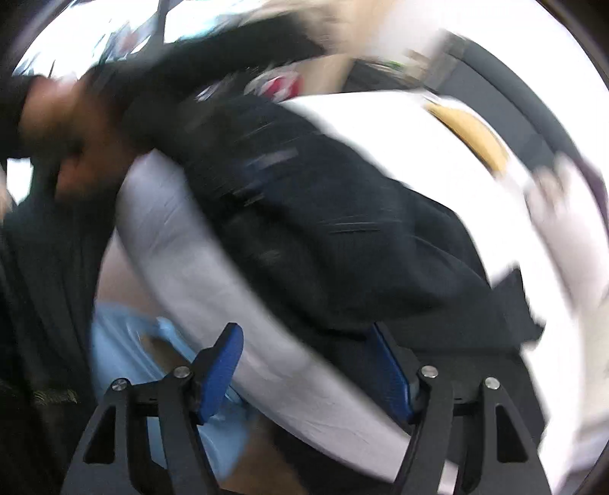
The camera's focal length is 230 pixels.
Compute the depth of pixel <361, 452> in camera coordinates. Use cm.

Roughly 15.4 centimeters from the viewpoint.

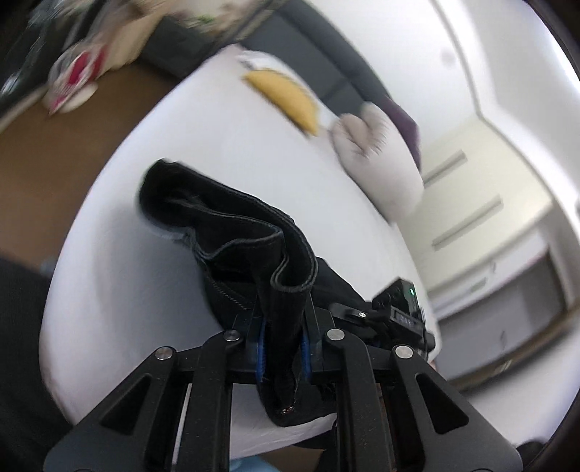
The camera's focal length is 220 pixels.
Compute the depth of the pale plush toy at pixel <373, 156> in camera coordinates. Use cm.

Roughly 114.2 centimeters from the viewpoint.

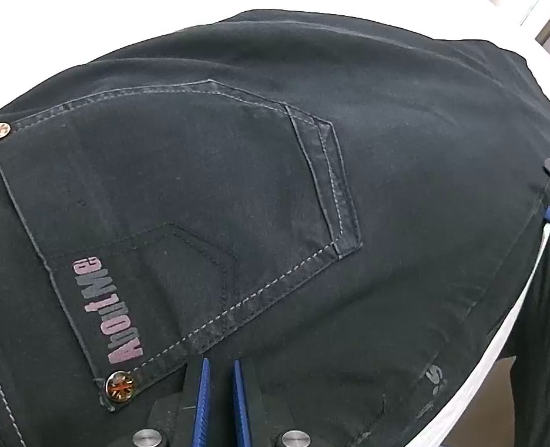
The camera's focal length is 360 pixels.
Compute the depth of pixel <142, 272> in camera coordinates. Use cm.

Roughly 12.5 centimeters from the viewpoint.

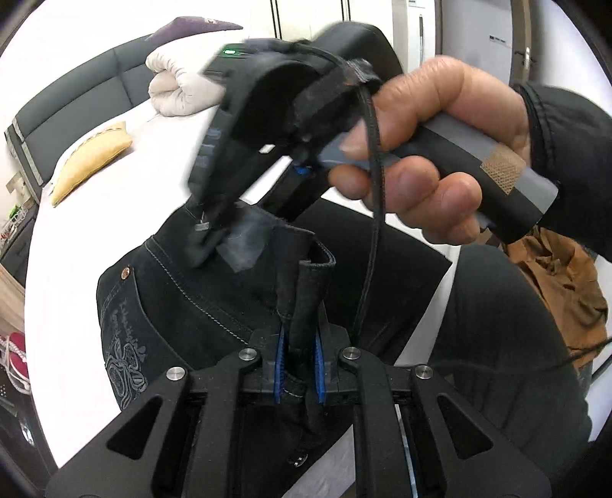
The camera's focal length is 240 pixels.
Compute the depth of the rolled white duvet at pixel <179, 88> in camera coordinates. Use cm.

Roughly 73.2 centimeters from the viewpoint.

